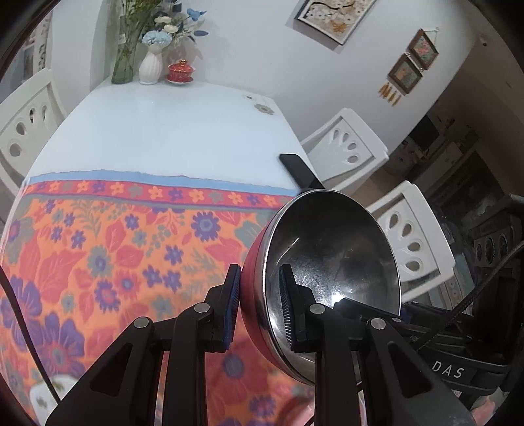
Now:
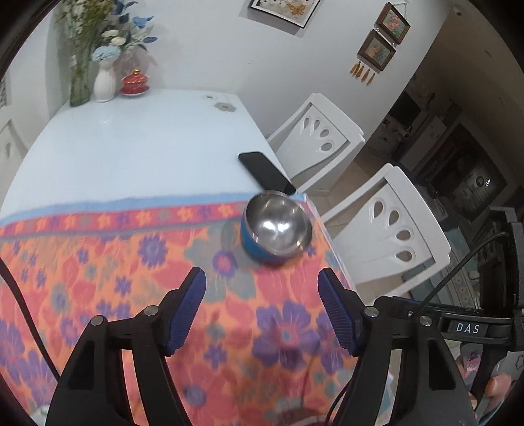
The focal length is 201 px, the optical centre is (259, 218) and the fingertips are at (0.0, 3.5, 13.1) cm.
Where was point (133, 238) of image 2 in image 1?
[186, 212]
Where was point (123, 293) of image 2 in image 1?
[173, 261]
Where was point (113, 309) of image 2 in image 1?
[161, 275]
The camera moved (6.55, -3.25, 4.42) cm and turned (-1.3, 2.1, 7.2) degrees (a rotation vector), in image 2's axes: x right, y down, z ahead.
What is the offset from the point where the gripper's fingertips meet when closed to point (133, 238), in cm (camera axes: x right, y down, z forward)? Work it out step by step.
In image 1: (186, 212)
Lens distortion: too large to triangulate
Estimated depth ≈ 27.2 cm
Right of the camera ≈ -20.1 cm
Down from the camera ≈ 3.2 cm
Offset = (right, down, depth) - fingertips = (-20.1, 3.2, 27.2) - (0.0, 3.5, 13.1) = (-20.1, -0.3, 14.1) cm
Between the fingers? no
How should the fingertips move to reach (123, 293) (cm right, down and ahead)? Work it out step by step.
In image 1: (173, 261)
Lens distortion: too large to triangulate
Estimated depth ≈ 22.0 cm
Right of the camera ≈ -19.1 cm
Down from the camera ≈ 10.5 cm
Offset = (right, down, depth) - fingertips = (-19.1, 10.5, 22.0) - (0.0, 3.5, 13.1) = (-19.1, 7.0, 8.9) cm
Between the fingers? no
